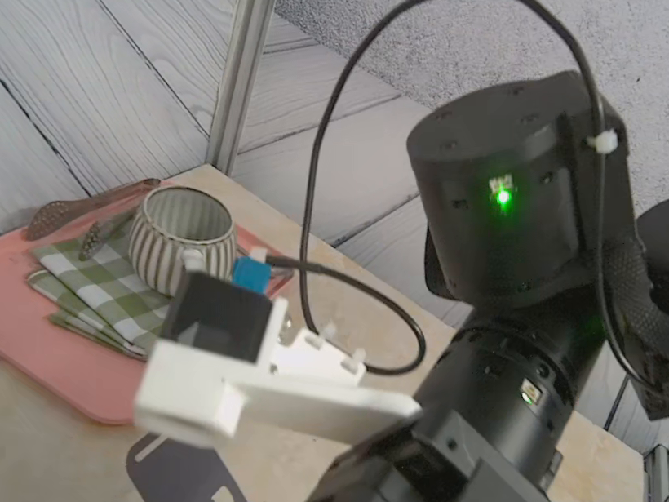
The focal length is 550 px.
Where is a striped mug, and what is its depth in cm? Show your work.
Position in the image: (180, 219)
Opposite edges: (129, 253), (231, 220)
Span in the image = √((231 − 129)² + (253 − 220)²) = 107 px
Physical span ≈ 9.7 cm
Depth = focal length × physical span ÷ span in the image = 550 × 9.7 ÷ 107 = 49.9 cm
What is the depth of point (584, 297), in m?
0.21
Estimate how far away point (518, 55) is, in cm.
61.9
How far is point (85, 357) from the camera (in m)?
0.45
